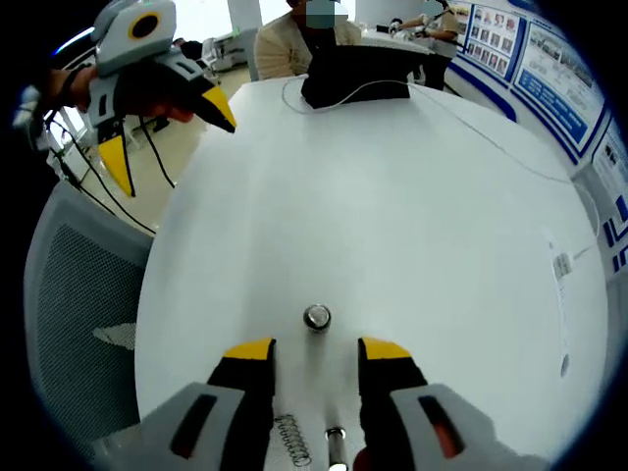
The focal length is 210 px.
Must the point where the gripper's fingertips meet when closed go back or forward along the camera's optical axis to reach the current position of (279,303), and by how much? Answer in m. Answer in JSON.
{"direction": "forward", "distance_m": 0.039}

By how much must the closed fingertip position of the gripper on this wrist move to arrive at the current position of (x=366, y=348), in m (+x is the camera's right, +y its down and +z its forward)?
(0.020, -0.009, -0.034)

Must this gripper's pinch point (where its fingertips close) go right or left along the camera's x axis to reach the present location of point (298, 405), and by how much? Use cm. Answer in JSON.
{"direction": "left", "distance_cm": 1.9}

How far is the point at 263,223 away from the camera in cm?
20.0

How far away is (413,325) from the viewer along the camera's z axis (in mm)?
152

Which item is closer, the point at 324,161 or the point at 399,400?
the point at 399,400

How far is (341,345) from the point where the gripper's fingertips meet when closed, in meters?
0.03

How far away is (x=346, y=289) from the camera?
0.17 meters

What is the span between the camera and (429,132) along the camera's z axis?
27.2 cm

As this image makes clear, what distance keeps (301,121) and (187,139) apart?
6.942ft

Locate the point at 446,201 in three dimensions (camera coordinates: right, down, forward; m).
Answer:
(0.153, -0.049, 0.207)

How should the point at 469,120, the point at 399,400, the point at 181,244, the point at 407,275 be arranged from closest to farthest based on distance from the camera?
the point at 399,400 → the point at 407,275 → the point at 181,244 → the point at 469,120

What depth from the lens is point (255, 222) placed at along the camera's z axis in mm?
201

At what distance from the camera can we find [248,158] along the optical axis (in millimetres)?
247

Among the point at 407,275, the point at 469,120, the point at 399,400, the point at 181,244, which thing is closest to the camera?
the point at 399,400

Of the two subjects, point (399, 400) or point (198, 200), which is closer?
point (399, 400)

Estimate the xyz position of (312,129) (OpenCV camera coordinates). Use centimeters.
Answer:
(-0.8, -16.8, 27.2)

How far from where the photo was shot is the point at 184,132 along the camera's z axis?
173.6 cm

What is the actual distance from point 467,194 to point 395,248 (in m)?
0.14

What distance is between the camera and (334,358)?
144 millimetres

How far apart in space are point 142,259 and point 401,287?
29.9 cm

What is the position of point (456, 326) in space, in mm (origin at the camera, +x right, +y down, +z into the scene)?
(127, 76, 147)

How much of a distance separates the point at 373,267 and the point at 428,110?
14.53 inches

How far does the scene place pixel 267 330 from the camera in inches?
6.09

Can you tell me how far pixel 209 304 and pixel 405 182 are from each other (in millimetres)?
246

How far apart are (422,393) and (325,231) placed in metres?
0.16

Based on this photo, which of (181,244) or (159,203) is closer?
(181,244)
